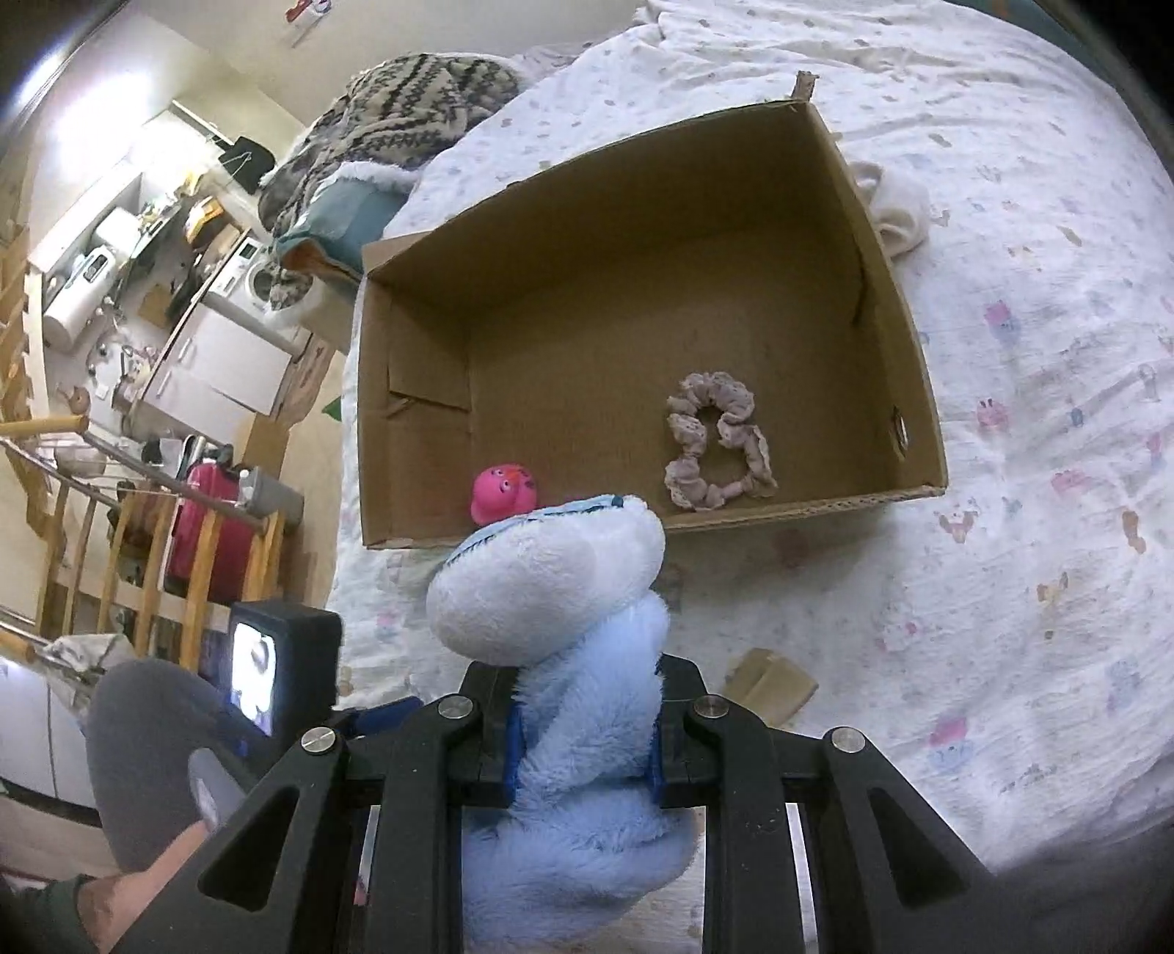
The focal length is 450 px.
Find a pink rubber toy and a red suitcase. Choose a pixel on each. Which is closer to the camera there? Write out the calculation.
Pink rubber toy: pixel (503, 494), depth ≈ 27.3 cm
Red suitcase: pixel (234, 558), depth ≈ 132.1 cm
Comparison: 27.3 < 132.1
Closer to the camera: pink rubber toy
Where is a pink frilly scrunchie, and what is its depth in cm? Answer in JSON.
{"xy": [716, 445], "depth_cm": 24.2}
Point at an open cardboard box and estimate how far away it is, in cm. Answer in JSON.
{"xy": [892, 346], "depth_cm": 14.1}
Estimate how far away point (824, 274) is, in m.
0.211
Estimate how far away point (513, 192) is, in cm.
19.3
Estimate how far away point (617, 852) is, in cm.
6.5
